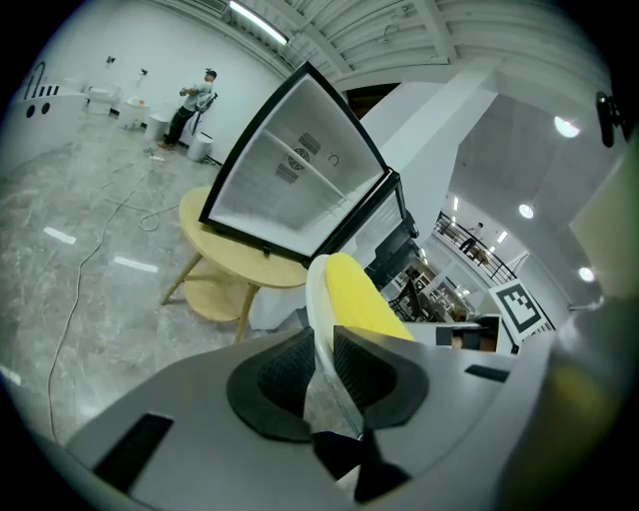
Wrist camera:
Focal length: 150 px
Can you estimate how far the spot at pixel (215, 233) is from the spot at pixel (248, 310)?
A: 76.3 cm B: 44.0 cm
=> B
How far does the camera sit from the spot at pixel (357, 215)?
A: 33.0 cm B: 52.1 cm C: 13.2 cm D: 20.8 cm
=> B
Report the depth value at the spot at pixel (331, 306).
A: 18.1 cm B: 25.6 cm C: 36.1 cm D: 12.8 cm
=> D
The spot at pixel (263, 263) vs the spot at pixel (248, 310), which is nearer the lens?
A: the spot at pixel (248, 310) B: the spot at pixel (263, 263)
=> B
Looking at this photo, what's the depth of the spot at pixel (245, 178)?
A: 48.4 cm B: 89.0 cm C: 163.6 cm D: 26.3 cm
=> A
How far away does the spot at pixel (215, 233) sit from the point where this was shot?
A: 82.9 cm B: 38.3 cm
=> B
